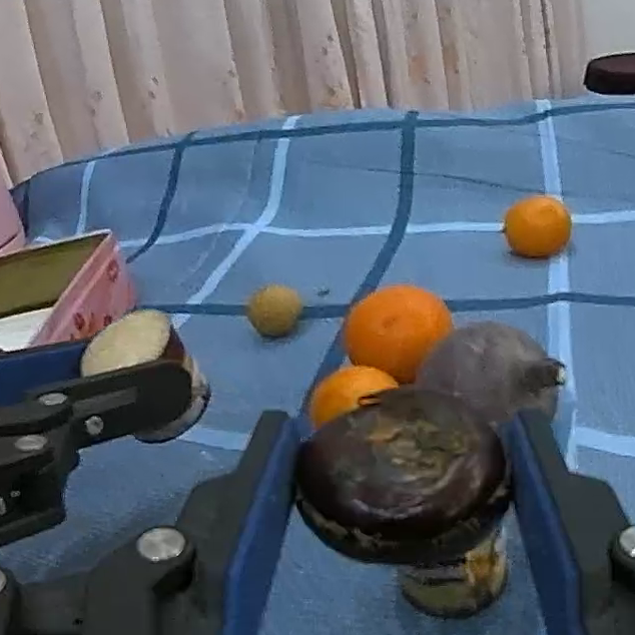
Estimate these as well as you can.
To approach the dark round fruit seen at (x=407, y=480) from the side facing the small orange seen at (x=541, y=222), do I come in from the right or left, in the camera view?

right

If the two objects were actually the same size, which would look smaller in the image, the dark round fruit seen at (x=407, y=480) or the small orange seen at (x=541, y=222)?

the small orange

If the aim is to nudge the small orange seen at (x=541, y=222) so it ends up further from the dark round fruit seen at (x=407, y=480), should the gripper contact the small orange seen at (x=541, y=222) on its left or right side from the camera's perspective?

left

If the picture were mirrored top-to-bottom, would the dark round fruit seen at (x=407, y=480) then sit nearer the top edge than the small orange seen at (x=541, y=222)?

yes

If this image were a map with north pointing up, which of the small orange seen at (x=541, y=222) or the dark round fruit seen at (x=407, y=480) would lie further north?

the small orange

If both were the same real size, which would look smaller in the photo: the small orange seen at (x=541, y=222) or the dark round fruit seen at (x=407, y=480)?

the small orange

